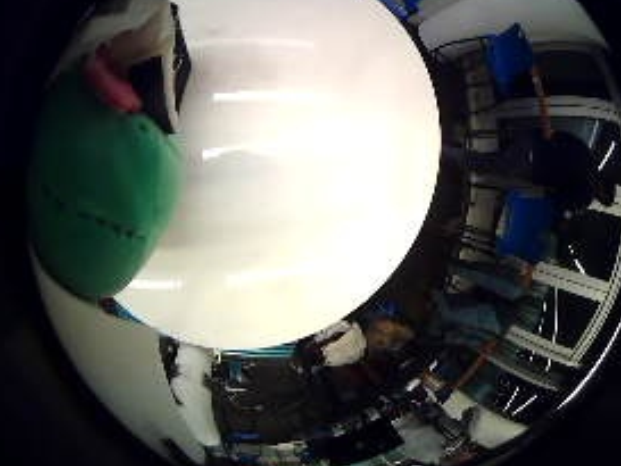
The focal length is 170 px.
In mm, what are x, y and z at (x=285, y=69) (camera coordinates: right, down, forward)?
(-59, -294, 219)

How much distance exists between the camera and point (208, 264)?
0.999ft

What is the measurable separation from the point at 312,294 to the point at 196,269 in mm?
247

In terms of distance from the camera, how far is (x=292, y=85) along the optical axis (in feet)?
0.770

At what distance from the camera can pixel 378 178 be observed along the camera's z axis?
0.337m

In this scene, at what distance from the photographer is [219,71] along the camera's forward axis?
19.4 cm

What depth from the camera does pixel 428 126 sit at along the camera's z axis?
325 millimetres

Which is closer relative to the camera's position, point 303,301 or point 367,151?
point 367,151

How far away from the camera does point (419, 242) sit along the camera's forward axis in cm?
147.0

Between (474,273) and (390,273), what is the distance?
1059mm

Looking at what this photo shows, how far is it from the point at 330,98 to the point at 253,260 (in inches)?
13.67

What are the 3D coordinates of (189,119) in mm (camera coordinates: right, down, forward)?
(-218, -179, 215)

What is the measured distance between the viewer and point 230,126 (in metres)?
0.239

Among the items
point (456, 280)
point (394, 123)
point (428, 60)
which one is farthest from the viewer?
point (456, 280)

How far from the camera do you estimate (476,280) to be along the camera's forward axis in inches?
33.54

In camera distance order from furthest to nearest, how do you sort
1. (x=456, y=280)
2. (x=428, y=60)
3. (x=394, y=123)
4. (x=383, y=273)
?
1. (x=456, y=280)
2. (x=428, y=60)
3. (x=383, y=273)
4. (x=394, y=123)

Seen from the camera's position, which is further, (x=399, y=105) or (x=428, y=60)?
(x=428, y=60)

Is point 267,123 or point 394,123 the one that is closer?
point 267,123

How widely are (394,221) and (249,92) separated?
420 millimetres

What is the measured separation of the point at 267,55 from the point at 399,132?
335 millimetres

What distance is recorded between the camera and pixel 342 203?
1.101ft

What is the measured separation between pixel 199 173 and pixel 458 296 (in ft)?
5.403

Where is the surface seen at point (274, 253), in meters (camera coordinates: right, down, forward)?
(-0.071, 0.041, 0.332)
